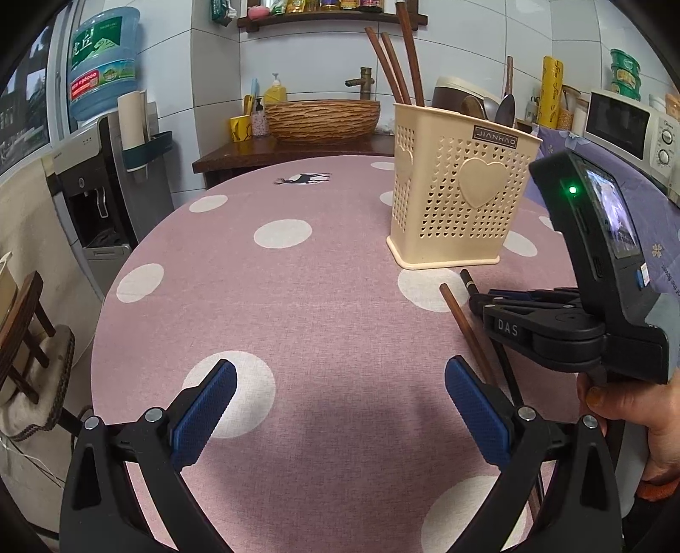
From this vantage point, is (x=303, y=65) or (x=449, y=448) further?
(x=303, y=65)

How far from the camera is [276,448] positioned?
0.423ft

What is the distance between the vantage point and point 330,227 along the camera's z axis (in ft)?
1.040

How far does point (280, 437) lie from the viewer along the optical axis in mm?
135

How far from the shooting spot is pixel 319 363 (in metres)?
0.176

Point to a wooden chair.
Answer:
(21,332)

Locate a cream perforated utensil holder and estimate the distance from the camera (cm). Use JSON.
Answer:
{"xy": [457, 200], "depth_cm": 21.0}

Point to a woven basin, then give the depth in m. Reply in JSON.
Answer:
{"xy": [323, 119], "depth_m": 0.618}

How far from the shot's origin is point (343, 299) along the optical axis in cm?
22.4

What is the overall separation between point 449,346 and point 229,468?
6.96 inches

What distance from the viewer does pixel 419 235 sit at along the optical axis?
0.234 m

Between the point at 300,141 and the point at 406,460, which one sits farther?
the point at 300,141

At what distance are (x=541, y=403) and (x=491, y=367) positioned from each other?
2.15 inches

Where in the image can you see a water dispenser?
(102, 179)

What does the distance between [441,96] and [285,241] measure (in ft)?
2.983

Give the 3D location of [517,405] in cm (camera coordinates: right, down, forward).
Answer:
(12.6, 8.6, 14.0)

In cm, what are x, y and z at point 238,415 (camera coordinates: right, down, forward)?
(-6.6, 8.3, 14.3)

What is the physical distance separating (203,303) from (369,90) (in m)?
1.021

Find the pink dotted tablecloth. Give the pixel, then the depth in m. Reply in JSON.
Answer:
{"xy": [298, 306], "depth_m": 0.217}

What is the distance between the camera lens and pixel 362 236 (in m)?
0.303

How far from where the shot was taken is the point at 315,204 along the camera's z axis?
371 millimetres

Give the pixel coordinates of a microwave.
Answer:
(633, 128)

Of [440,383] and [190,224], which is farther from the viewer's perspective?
[190,224]
